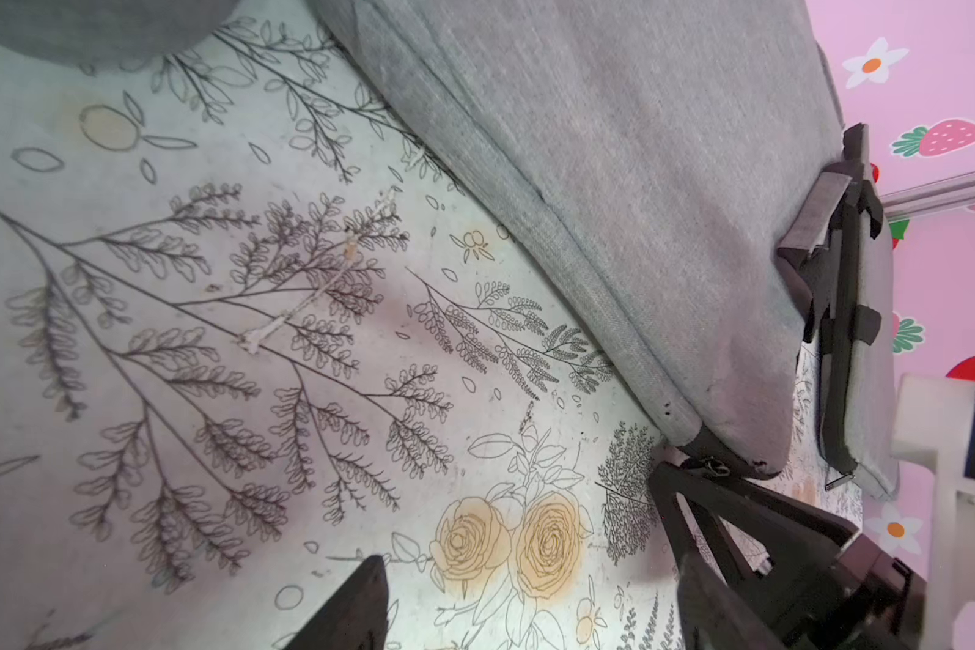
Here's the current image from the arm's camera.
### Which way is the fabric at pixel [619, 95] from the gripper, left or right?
right

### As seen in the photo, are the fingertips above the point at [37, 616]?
yes

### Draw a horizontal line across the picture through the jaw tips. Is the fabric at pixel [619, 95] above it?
yes

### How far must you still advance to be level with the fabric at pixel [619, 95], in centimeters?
~11.9 cm

